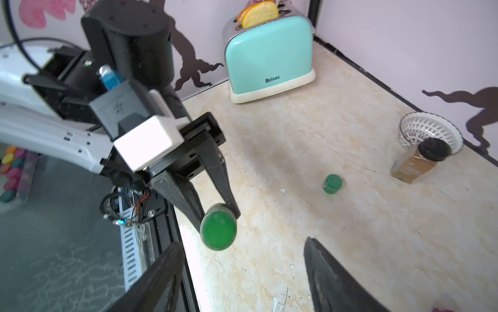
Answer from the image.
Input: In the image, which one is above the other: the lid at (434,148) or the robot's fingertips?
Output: In the image, the lid at (434,148) is above the robot's fingertips.
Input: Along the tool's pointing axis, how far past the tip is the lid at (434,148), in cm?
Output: Estimated 23.1 cm.
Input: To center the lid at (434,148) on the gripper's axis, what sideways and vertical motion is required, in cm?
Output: Move 35.4 cm to the right and 5.5 cm down.
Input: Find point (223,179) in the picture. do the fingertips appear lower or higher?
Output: In the picture, the fingertips appear lower than point (223,179).
